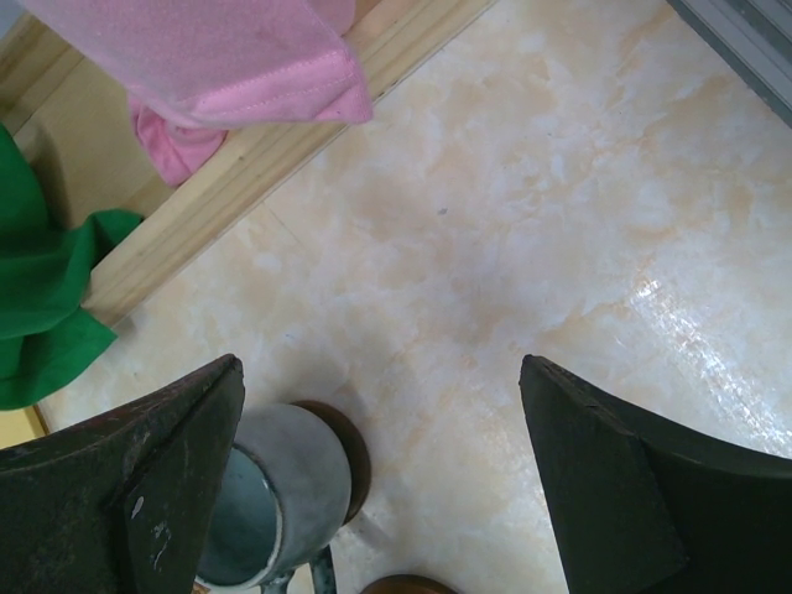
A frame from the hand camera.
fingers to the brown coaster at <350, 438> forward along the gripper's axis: 5.7 cm
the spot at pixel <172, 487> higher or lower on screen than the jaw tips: Lower
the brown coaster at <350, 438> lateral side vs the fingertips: Left
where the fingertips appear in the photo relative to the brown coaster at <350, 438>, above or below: Above
